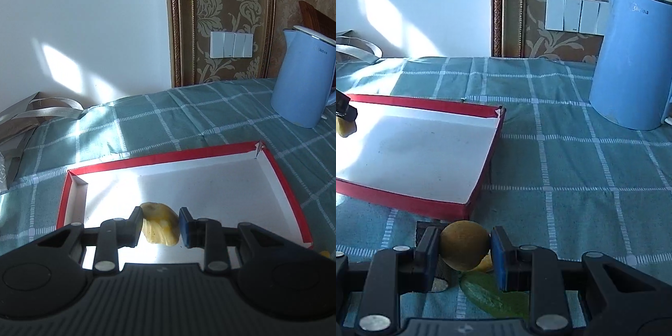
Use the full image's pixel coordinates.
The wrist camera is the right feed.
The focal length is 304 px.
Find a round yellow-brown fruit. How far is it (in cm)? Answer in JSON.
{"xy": [465, 244], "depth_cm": 12.4}
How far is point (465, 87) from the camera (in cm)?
55.8
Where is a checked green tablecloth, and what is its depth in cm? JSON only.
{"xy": [608, 184], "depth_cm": 36.1}
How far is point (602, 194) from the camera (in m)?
0.35
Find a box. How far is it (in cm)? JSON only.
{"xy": [370, 188], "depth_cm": 33.1}
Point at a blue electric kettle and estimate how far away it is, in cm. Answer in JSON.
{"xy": [641, 59], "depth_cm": 38.9}
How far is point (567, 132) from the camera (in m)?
0.44
